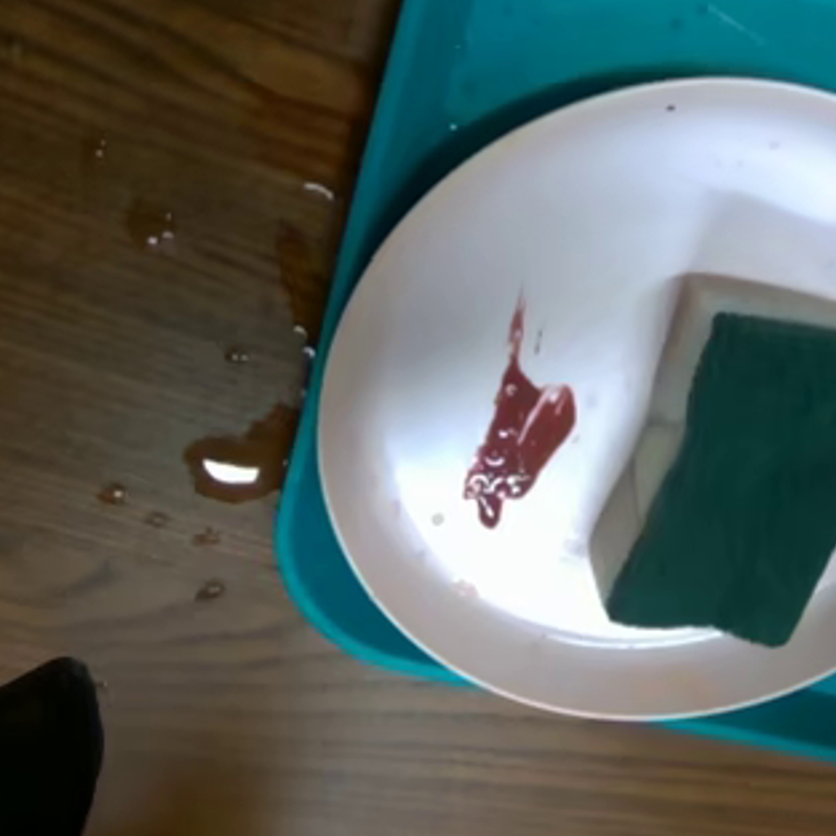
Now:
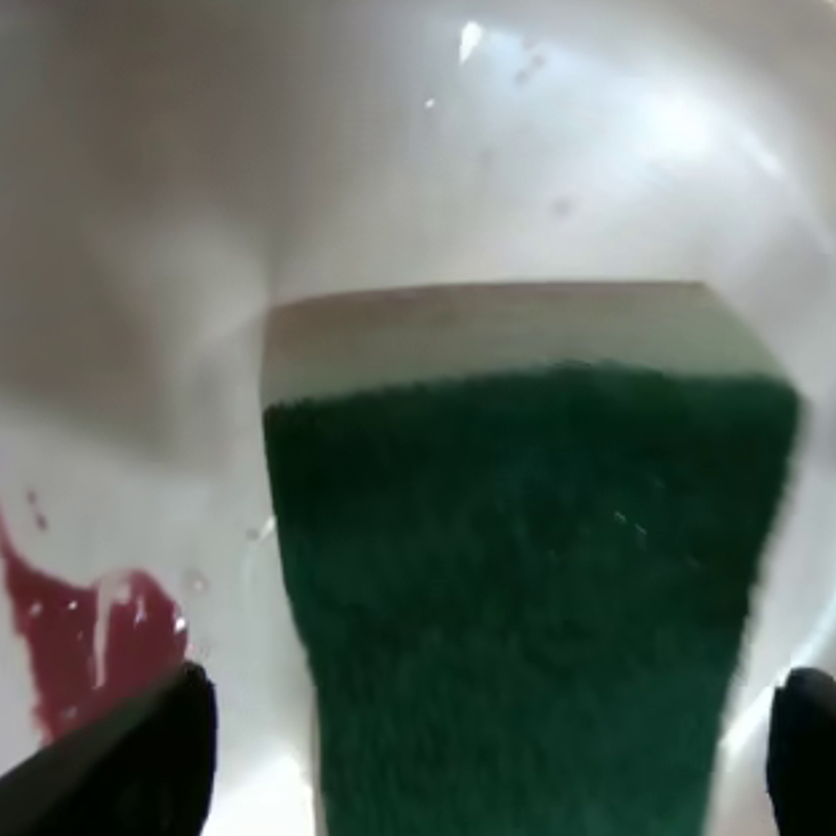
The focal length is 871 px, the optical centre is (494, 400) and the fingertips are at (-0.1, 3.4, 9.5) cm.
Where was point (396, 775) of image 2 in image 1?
[698, 497]
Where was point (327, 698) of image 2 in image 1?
[685, 453]
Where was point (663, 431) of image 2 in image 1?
out of view
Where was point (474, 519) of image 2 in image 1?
[783, 382]
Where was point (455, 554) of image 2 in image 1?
[770, 396]
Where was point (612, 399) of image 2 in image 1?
out of view
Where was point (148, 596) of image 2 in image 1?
[565, 402]
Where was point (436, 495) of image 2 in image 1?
[773, 367]
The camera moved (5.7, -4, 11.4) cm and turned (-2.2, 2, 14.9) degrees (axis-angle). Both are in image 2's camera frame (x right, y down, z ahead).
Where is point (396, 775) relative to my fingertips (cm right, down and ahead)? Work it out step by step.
Match in image 1: (698, 497)
Lens distortion: small
With the camera's turn undone = (698, 497) rotated by (2.2, -2, -14.9) degrees = (680, 412)
Shift in y = 412 - 775 = -363 px
Pixels from centre = 412 - 400 = 12 px
Depth = (focal length * move down - pixels from centre * move ahead) / shift = (871 * (-4) - 12 * 11.4) / (-363) = (-3484 - 136.8) / (-363) = -3620.8 / (-363) = 10.0 cm
Right of the camera = (x - centre x) * depth / focal length = (396 - 494) * 10.0 / 871 = -1.1 cm
Down from the camera = (y - centre y) * depth / focal length = (775 - 400) * 10.0 / 871 = 4.3 cm
From the fingertips = (right, down, depth) - fingertips = (-1.1, 4.3, 10.0) - (-0.1, 3.4, 9.5) = (-1.0, 0.9, 0.5) cm
Would closing now pinch that exact spot? maybe
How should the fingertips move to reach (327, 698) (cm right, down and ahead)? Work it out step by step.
Match in image 1: (685, 453)
Lens distortion: small
With the camera's turn undone = (685, 453) rotated by (2.2, -2, -14.9) degrees = (656, 373)
Shift in x = 656 - 327 = 329 px
Pixels from centre = 656 - 494 = 162 px
Depth = (focal length * move right - pixels from centre * move ahead) / shift = (871 * 5.7 - 162 * 11.4) / 329 = (4964.7 - 1846.8) / 329 = 3117.9 / 329 = 9.5 cm
Right of the camera = (x - centre x) * depth / focal length = (327 - 494) * 9.5 / 871 = -1.8 cm
Down from the camera = (y - centre y) * depth / focal length = (698 - 400) * 9.5 / 871 = 3.3 cm
From the fingertips = (right, down, depth) - fingertips = (-1.8, 3.3, 9.5) - (-0.1, 3.4, 9.5) = (-1.7, -0.1, 0.0) cm
Would closing now pinch that exact spot? yes
